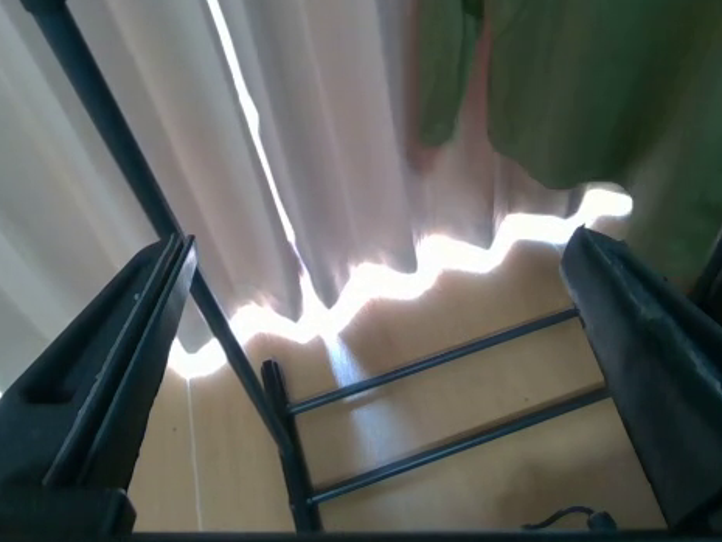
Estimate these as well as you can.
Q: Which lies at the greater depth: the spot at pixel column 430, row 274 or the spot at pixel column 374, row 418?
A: spot at pixel column 430, row 274
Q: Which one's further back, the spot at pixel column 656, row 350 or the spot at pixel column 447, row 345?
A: spot at pixel column 447, row 345
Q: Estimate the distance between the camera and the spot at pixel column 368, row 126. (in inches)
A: 31.0
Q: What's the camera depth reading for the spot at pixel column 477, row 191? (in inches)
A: 36.4
